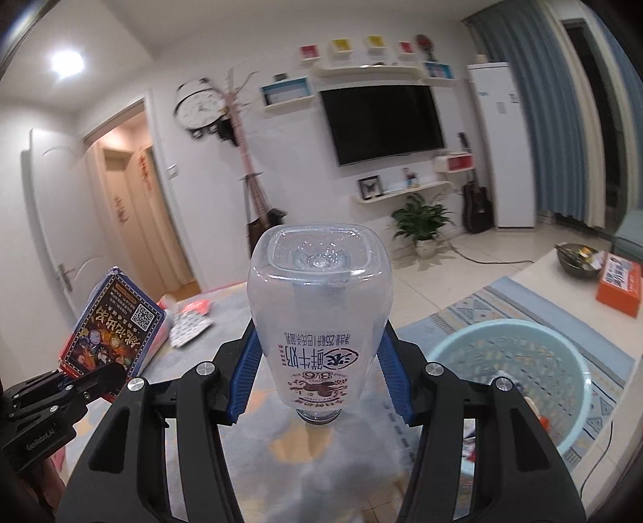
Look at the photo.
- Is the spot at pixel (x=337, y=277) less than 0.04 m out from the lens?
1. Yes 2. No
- 2. No
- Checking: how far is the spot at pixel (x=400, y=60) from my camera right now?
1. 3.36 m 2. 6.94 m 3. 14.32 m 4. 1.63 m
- 4. 1.63 m
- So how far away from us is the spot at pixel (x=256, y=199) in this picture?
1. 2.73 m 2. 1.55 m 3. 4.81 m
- 2. 1.55 m
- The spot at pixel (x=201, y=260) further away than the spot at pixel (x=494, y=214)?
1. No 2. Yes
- 1. No
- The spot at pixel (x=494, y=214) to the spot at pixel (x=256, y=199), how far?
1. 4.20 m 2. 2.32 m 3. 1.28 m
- 2. 2.32 m
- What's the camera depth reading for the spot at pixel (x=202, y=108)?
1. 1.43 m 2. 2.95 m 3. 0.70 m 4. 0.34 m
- 1. 1.43 m
